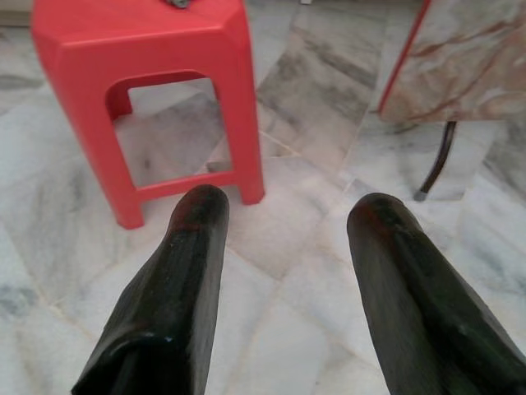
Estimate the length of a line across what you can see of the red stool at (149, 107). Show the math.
Actual size ≈ 27.6 cm
Opposite edges: (67, 115), (255, 98)
Size in pixels = √((255 − 67)² + (115 − 98)²) = 189 px
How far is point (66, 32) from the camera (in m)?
0.39
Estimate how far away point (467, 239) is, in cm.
81.2
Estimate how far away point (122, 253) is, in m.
0.75
